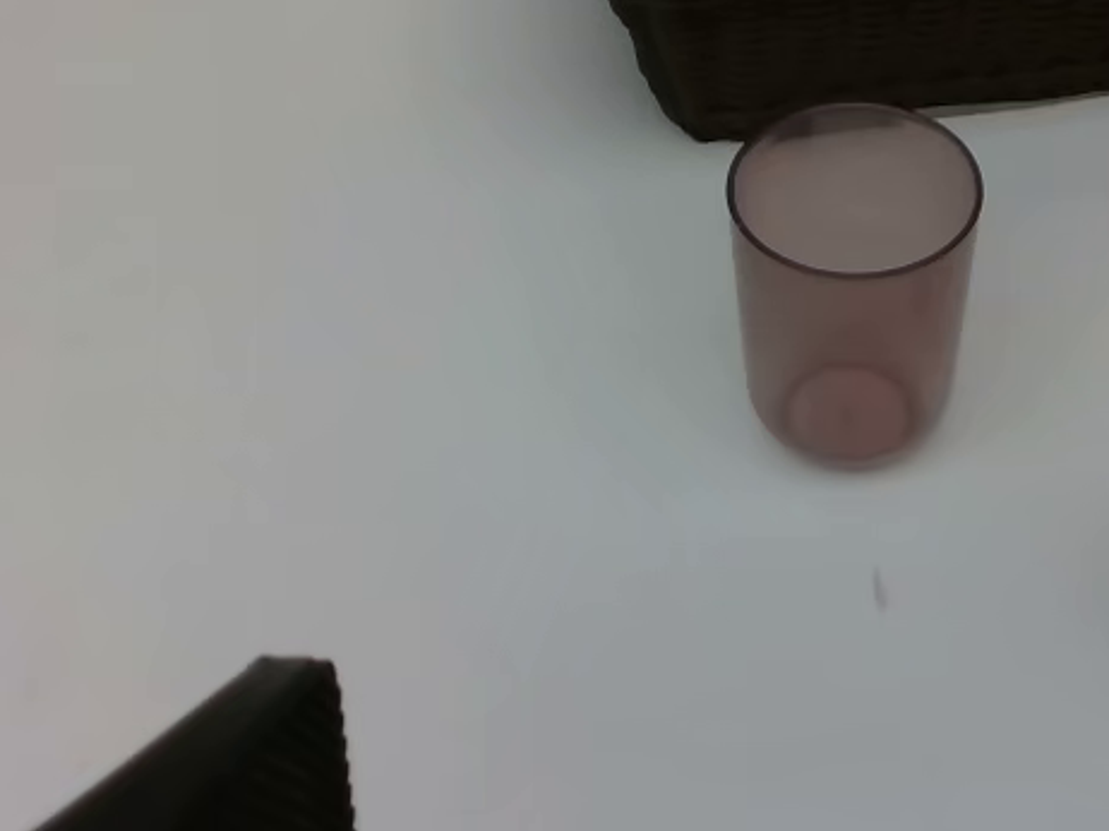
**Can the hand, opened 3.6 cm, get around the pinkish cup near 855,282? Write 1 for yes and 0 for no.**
0

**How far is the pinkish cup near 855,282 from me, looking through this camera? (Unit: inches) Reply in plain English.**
The estimated depth of the pinkish cup near 855,282 from the camera is 15 in.

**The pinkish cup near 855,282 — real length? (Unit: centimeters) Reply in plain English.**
Physically, the pinkish cup near 855,282 is about 11 cm in length.

